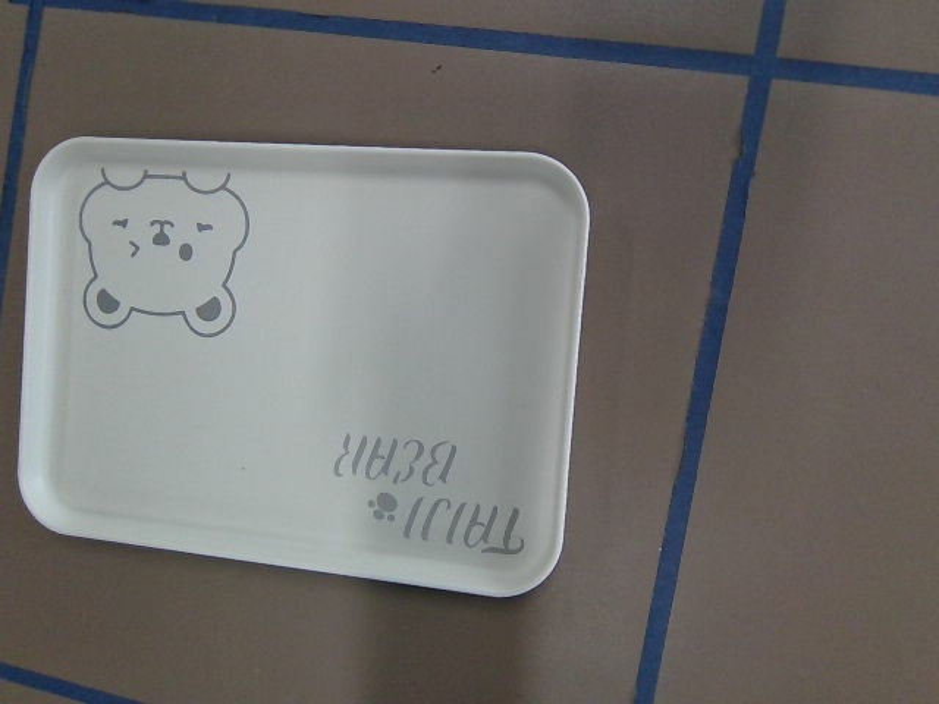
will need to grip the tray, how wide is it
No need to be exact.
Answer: 31 centimetres
